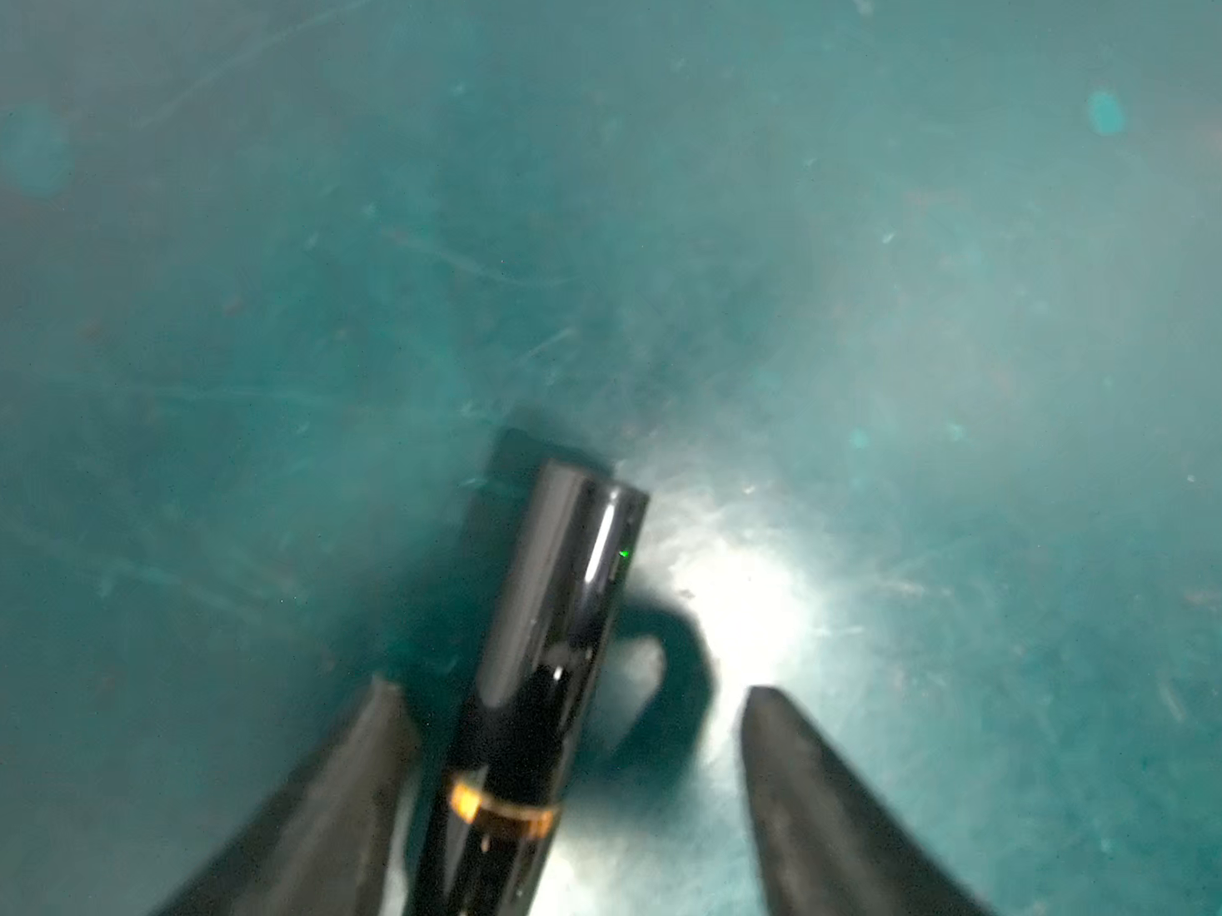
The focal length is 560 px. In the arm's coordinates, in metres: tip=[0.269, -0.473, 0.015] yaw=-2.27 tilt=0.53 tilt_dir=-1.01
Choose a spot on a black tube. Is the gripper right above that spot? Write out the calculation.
Black tube: pixel (495, 808)
Spot straight below the gripper: (572, 718)
Error right in the picture ~ -0.014 m
Error up in the picture ~ -0.009 m
Picture right, in the arm's axes = (cos(yaw), sin(yaw)) = (cos(-2.27), sin(-2.27)) = (-0.644, -0.765)
Picture up, in the arm's axes = (-sin(yaw), cos(yaw)) = (0.765, -0.644)
Move = error right * picture right + error up * picture up = -0.014 * (-0.644, -0.765) + (-0.009) * (0.765, -0.644) = (0.002, 0.017) m
Goal = tip + move = (0.269, -0.473) + (0.002, 0.017) = (0.271, -0.456) m
Length of the move = sqrt(0.002**2 + 0.017**2) = 0.017 m
Lined up (within 0.02 m)? 0.017 < 0.02, so yes
